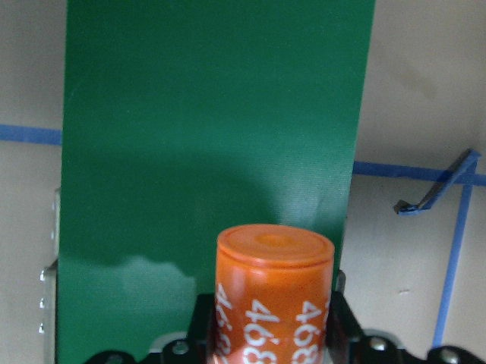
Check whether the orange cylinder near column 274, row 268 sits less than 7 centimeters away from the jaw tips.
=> yes
